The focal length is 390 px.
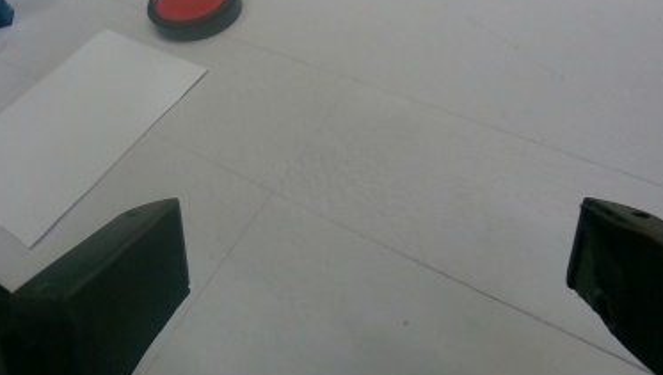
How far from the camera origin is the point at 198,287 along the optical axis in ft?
0.610

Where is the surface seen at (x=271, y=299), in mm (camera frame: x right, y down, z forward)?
(-28, 52, 179)

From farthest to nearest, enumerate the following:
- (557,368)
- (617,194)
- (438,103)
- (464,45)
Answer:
(464,45)
(438,103)
(617,194)
(557,368)

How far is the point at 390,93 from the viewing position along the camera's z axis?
0.236 meters

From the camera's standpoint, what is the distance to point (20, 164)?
237mm

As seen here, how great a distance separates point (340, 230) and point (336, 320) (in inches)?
1.72

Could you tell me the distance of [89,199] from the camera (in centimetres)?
21.8

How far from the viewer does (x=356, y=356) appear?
16.3 cm

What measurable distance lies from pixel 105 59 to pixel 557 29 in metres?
0.313

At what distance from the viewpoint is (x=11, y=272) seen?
0.200 meters

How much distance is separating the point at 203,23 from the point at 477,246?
231 mm

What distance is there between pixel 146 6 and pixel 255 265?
0.245m

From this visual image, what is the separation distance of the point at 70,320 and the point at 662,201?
0.235 meters

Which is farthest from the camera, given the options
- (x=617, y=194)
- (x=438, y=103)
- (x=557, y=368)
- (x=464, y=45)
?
(x=464, y=45)

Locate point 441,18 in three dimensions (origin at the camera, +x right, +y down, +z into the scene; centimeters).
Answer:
(7.7, -11.8, 26.6)

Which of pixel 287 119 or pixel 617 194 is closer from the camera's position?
pixel 617 194

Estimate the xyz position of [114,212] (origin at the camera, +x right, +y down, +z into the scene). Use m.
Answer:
(-0.118, 0.014, 0.212)

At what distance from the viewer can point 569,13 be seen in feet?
0.843

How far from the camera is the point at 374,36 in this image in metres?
0.264

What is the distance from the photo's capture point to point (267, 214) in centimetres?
20.2

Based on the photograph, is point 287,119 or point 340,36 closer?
point 287,119

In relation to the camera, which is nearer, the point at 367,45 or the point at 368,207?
the point at 368,207

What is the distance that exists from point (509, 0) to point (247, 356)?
0.281 metres
